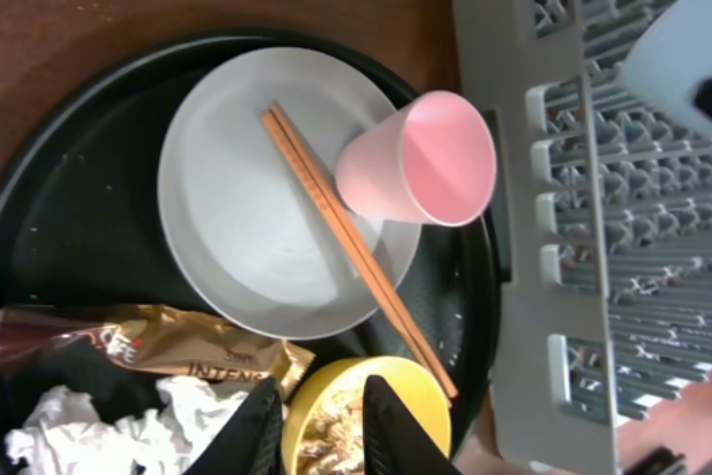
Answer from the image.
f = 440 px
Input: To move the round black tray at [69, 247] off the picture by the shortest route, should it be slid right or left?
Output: left
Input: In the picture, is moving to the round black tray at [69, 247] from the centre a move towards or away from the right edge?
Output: away from
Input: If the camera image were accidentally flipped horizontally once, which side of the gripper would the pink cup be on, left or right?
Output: left
